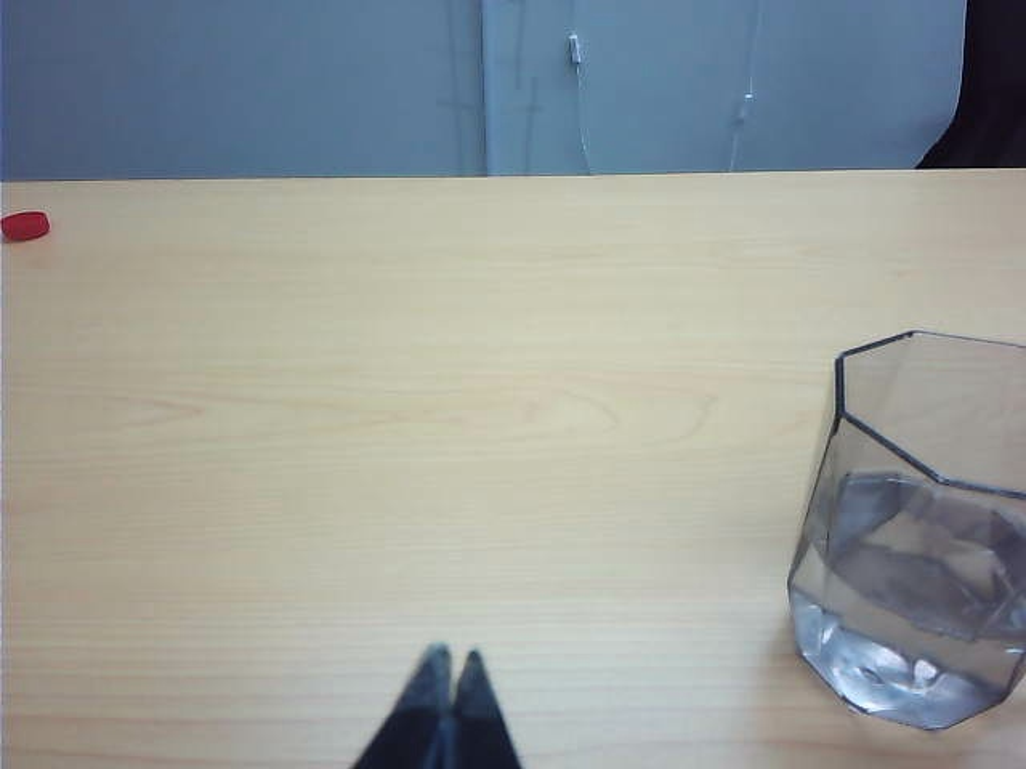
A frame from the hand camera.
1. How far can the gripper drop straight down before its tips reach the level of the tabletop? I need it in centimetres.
Roughly 13.0 centimetres
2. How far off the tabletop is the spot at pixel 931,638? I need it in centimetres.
Roughly 4.3 centimetres
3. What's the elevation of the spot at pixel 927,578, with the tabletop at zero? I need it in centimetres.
Roughly 6.5 centimetres
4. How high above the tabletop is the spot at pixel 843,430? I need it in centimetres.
Roughly 9.8 centimetres
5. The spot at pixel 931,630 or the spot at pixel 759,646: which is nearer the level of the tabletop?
The spot at pixel 759,646
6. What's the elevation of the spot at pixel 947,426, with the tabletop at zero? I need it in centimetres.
Roughly 7.5 centimetres
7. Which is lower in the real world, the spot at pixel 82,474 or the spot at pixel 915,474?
The spot at pixel 82,474
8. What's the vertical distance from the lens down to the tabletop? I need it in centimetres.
Roughly 21.4 centimetres
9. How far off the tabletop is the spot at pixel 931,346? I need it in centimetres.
Roughly 10.0 centimetres
